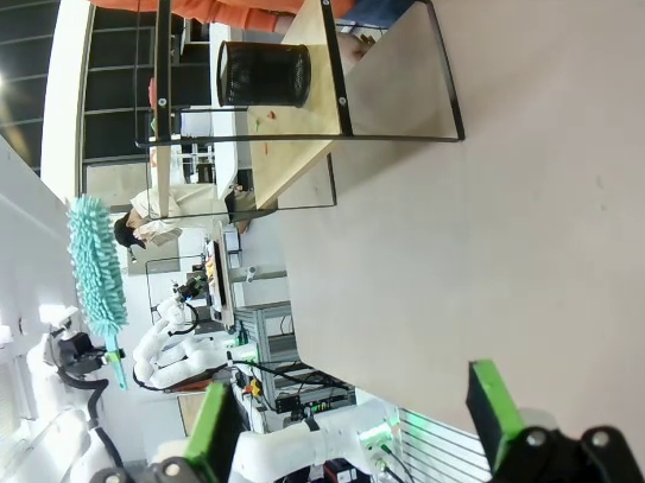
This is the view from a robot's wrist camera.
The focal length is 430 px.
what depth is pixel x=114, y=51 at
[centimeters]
~514 cm

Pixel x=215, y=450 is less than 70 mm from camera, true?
no

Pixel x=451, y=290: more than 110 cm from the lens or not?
no

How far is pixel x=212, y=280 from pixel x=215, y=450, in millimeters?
~2458 mm

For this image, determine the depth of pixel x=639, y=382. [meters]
~0.28 m

